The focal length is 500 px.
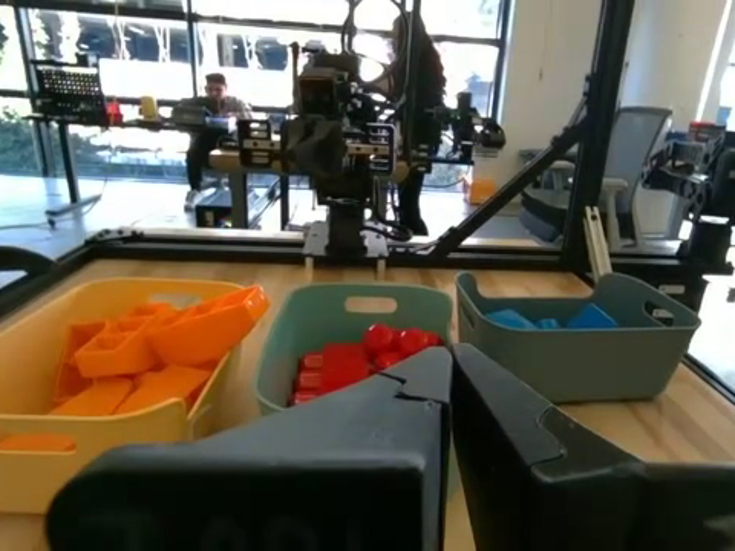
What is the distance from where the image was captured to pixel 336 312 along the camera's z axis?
1.527 ft

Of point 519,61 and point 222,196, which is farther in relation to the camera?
point 519,61

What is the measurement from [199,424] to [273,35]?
13.159ft

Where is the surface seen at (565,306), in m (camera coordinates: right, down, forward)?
(0.220, 0.035, 0.533)

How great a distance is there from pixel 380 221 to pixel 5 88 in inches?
170.64

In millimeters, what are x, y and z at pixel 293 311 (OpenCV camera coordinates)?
(-64, 31, 436)

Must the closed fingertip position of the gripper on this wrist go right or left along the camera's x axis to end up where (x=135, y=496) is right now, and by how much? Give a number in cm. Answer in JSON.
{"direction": "left", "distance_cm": 3.4}

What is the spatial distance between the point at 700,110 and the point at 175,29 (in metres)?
4.175

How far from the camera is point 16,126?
3.991m

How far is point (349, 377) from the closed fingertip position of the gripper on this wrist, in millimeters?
297

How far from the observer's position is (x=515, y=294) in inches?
26.86

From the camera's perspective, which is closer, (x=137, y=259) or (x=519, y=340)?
(x=519, y=340)

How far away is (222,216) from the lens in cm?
265.6

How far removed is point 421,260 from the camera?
0.771m

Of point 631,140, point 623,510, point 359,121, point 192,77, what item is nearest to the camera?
point 623,510

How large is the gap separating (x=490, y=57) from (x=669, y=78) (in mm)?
1472

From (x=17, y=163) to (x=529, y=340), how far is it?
4786 mm

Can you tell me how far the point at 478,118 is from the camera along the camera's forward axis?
82.48 inches

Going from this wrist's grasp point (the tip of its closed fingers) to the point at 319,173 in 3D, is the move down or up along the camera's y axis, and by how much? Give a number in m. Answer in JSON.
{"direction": "up", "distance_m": 0.134}

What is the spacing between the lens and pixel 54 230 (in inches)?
133.72

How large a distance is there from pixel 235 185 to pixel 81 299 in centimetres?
168.4

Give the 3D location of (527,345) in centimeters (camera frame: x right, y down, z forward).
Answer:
(12.8, 5.6, 38.8)

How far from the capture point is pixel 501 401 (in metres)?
0.074

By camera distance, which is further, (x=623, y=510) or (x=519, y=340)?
(x=519, y=340)

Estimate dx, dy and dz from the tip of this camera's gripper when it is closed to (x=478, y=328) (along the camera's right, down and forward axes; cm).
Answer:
(7.8, 2.5, 31.0)

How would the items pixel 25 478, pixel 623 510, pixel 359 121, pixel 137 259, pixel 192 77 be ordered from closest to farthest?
pixel 623 510 < pixel 25 478 < pixel 359 121 < pixel 137 259 < pixel 192 77

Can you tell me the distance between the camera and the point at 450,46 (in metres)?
4.274
